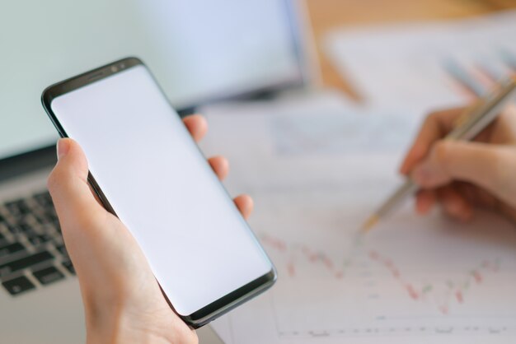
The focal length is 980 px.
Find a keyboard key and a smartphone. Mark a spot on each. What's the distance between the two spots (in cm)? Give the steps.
Keyboard key: pixel (48, 275), depth ≈ 53.8 cm
Smartphone: pixel (161, 188), depth ≈ 50.2 cm
Gap in the image plane ≈ 8.2 cm
Depth gap = 53.8 − 50.2 = 3.6 cm
Distance = √(gap in the image plane² + depth gap²) = √(8.2² + 3.6²) = 9.0 cm
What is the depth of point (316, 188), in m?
0.625
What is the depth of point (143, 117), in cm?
51.7
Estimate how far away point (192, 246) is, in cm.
49.5
